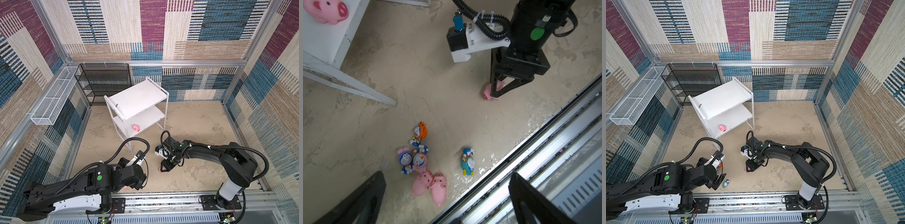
Distance from the fingertips to the blue-hooded figurine near 468,162: 16.6 centimeters.
